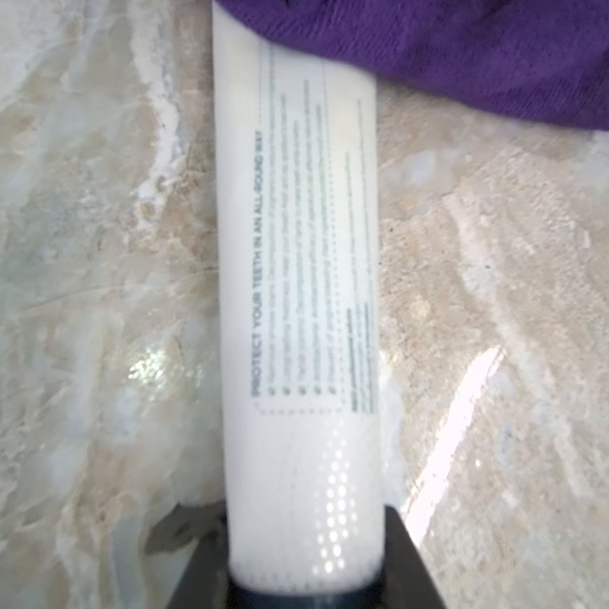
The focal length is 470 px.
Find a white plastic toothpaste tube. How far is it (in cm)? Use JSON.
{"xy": [295, 106], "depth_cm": 10.6}
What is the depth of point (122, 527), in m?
0.096
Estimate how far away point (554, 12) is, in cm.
12.7
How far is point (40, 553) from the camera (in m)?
0.093
